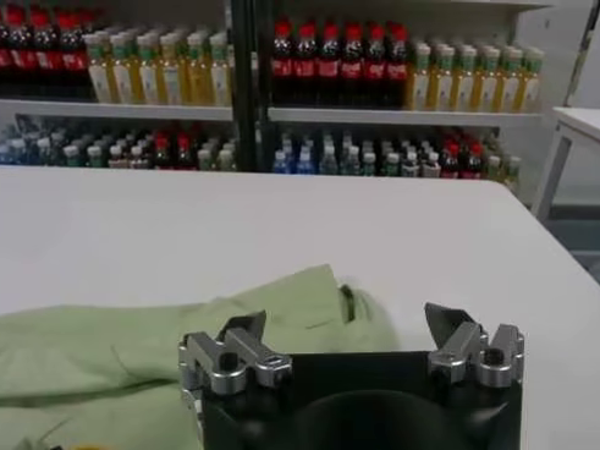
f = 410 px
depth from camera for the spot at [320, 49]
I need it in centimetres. 123.4
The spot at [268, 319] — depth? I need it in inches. 13.8
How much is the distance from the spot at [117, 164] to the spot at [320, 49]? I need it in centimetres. 75.4
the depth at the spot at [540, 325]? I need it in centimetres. 33.9
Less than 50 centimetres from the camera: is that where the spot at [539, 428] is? Yes
